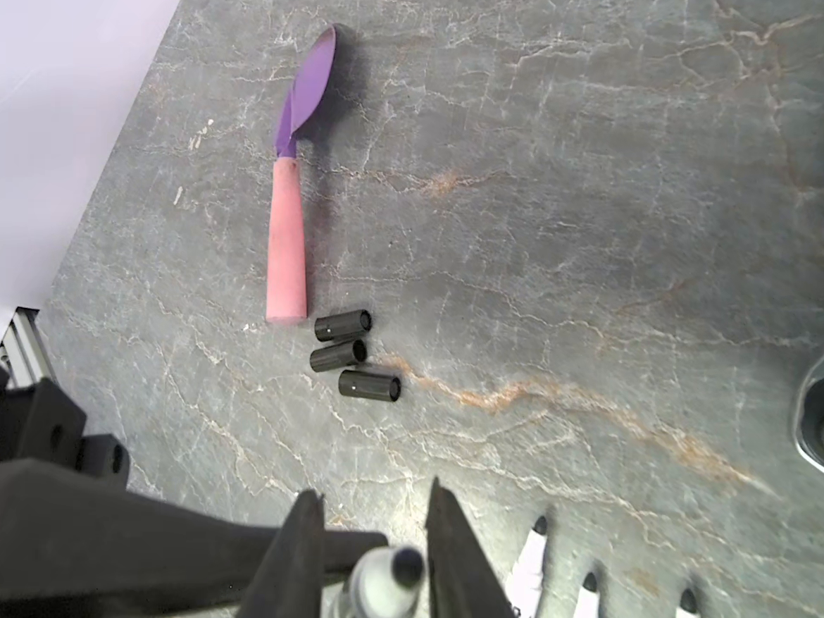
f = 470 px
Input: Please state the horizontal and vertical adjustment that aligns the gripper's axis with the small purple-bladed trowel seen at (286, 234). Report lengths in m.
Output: Shift 0.055 m left and 0.038 m down.
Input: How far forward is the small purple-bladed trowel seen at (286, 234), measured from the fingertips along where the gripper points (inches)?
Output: Estimated 8.3 in.
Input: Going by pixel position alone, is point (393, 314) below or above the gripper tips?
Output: In the image, point (393, 314) is above the gripper tips.
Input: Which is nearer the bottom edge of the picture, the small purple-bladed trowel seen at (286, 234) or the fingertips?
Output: The fingertips are nearer the bottom of the picture than the small purple-bladed trowel seen at (286, 234).
